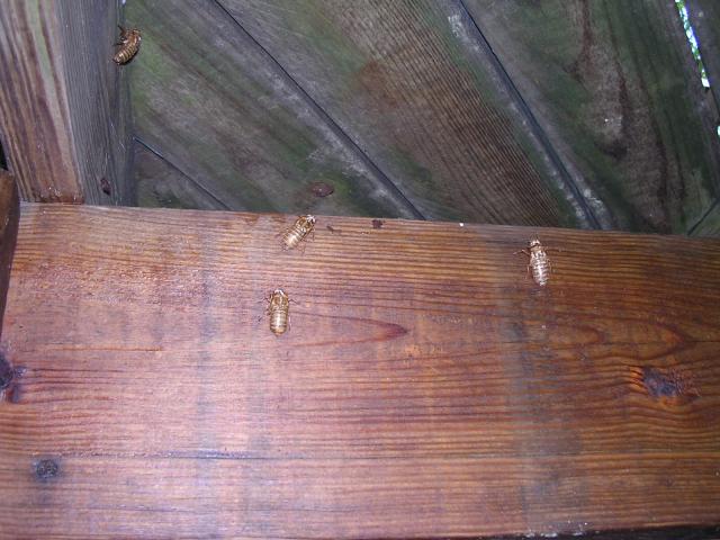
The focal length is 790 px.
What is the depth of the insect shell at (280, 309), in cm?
42.8
